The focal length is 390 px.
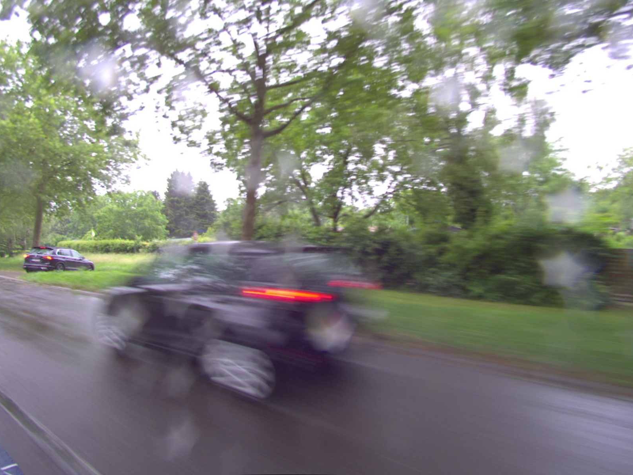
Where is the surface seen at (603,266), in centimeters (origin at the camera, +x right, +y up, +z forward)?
(1055, -104, 1534)

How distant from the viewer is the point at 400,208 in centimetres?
2835

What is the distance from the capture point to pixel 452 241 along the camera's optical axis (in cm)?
1853

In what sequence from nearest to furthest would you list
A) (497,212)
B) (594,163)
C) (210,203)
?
(497,212) → (594,163) → (210,203)

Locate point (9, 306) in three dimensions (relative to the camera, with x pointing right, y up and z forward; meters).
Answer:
(-7.74, -1.69, 9.43)

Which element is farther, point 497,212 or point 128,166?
point 128,166

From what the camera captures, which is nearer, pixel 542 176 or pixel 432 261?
pixel 432 261

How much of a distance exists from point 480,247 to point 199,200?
6768 centimetres

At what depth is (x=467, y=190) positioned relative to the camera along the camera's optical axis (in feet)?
62.1

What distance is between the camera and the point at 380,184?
88.6 feet

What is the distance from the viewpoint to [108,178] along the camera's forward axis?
93.6ft

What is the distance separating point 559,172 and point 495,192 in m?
14.0

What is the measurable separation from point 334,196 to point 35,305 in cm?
1646

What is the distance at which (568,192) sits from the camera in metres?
27.3

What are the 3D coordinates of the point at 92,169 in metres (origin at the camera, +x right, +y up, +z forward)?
(-14.51, 4.27, 24.59)

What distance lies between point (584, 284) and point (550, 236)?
197 cm

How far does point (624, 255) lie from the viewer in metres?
15.2

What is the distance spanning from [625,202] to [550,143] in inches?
1293

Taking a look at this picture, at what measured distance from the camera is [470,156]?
17041 mm

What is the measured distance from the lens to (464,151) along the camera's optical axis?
1715 cm

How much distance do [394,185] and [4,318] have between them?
2199 centimetres

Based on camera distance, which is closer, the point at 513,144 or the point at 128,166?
the point at 513,144

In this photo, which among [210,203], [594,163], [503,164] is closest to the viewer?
[503,164]
